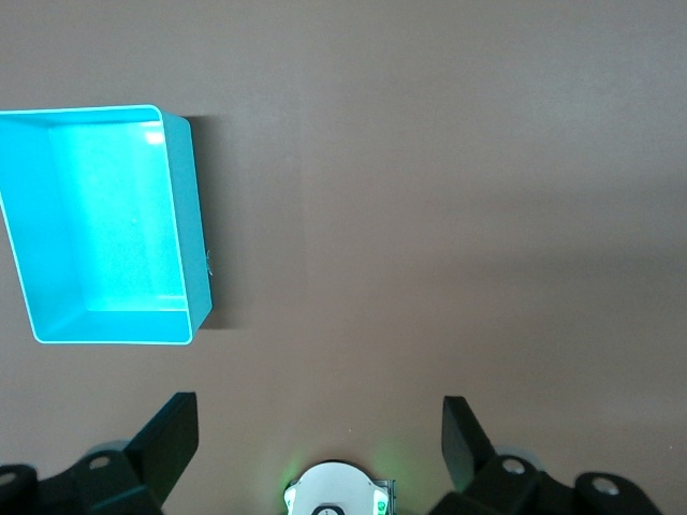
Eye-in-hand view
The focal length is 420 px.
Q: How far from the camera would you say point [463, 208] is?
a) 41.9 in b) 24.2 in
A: b)
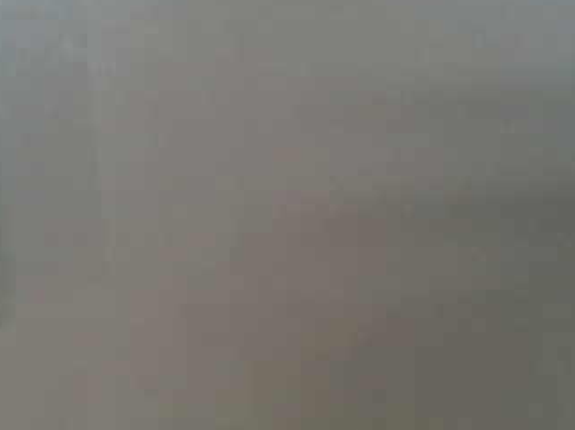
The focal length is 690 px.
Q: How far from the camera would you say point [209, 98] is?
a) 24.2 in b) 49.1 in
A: a)
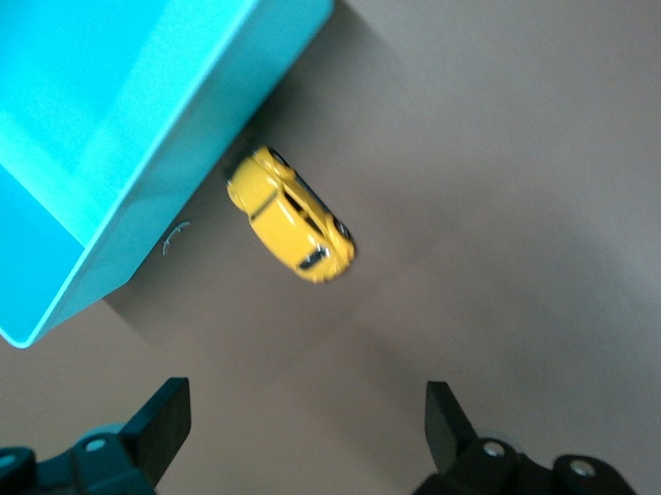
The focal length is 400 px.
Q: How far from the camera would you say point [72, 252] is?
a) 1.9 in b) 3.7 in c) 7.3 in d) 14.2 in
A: d)
